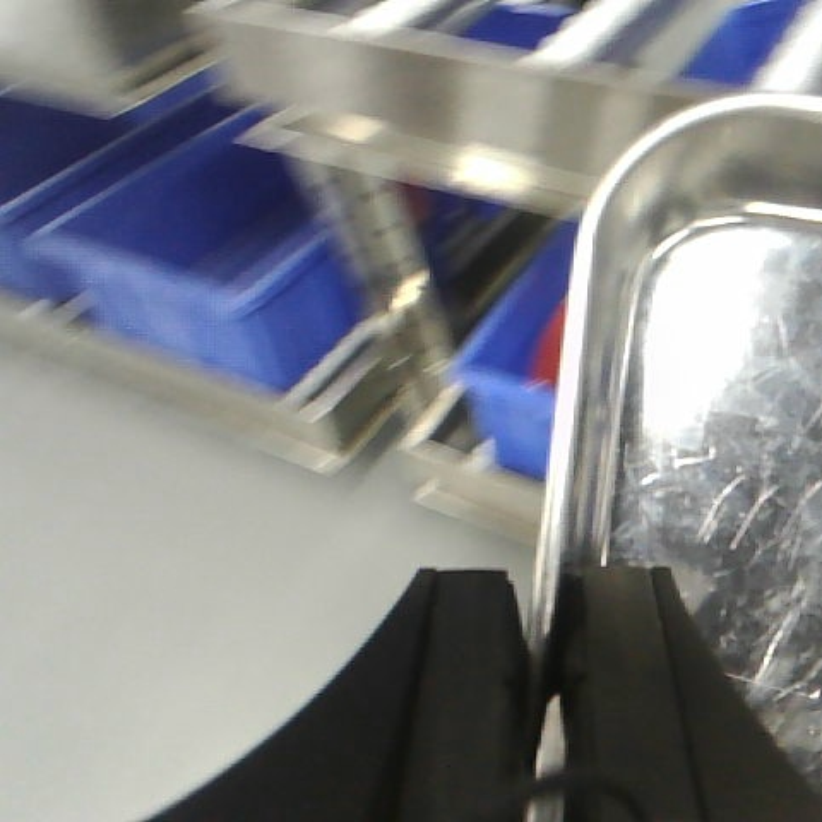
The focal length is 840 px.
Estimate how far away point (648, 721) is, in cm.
8.4
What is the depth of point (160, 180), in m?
1.34
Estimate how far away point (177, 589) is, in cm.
126.0
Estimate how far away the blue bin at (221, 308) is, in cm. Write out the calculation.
Actual size ≈ 40.4 cm
Endpoints: (136, 174), (271, 387)
Size in pixels = √((271 − 136)² + (387 − 174)²) = 252 px
Distance from the camera = focal length × actual size ÷ size in pixels = 840 × 40.4 ÷ 252 = 134.7 cm
